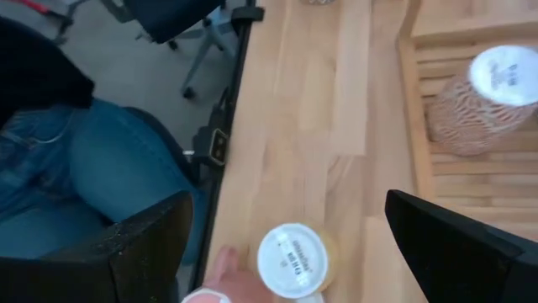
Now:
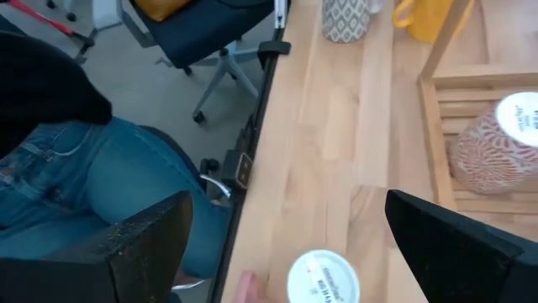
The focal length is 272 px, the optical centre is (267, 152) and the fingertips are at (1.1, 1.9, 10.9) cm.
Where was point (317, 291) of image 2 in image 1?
[287, 264]
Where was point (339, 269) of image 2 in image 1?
[308, 241]
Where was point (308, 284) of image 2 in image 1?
[278, 257]
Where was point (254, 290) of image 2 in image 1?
[234, 263]
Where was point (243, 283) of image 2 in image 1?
[220, 258]
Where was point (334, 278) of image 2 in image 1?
[303, 250]
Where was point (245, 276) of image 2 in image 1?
[222, 251]
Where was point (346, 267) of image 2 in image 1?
[315, 239]
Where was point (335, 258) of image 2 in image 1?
[305, 231]
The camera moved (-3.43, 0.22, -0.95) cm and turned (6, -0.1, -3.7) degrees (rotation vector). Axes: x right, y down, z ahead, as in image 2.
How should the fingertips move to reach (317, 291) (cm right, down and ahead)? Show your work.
In image 1: (287, 264)
Lens distortion: small
Without the rotation = (287, 264) rotated by (-6, 0.1, 3.7) degrees = (280, 300)
Shift in x = 280 - 317 = -37 px
Pixels from centre = 280 - 267 = 13 px
Depth = (focal length × move right - pixels from centre × move ahead) / shift = (272 × (-3.43) - 13 × (-0.95)) / (-37) = (-932.96 - (-12.35)) / (-37) = -920.61 / (-37) = 24.9 cm
Right of the camera = (x - centre x) × depth / focal length = (317 - 267) × 24.9 / 272 = 4.6 cm
Down from the camera = (y - centre y) × depth / focal length = (291 - 152) × 24.9 / 272 = 12.7 cm
Offset = (right, down, depth) - fingertips = (4.6, 12.7, 24.9) - (1.1, 1.9, 10.9) = (3.5, 10.8, 14.0) cm
Would the fingertips close on that exact spot? no
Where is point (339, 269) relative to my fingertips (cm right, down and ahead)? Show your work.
In image 1: (308, 241)
Lens distortion: small
Without the rotation = (308, 241) rotated by (-6, 0.1, 3.7) degrees = (303, 276)
Shift in x = 303 - 339 = -36 px
Pixels from centre = 303 - 267 = 36 px
Depth = (focal length × move right - pixels from centre × move ahead) / shift = (272 × (-3.43) - 36 × (-0.95)) / (-36) = (-932.96 - (-34.2)) / (-36) = -898.76 / (-36) = 25.0 cm
Right of the camera = (x - centre x) × depth / focal length = (339 - 267) × 25.0 / 272 = 6.6 cm
Down from the camera = (y - centre y) × depth / focal length = (269 - 152) × 25.0 / 272 = 10.8 cm
Offset = (right, down, depth) - fingertips = (6.6, 10.8, 25.0) - (1.1, 1.9, 10.9) = (5.5, 8.9, 14.1) cm
Would the fingertips close on that exact spot? no
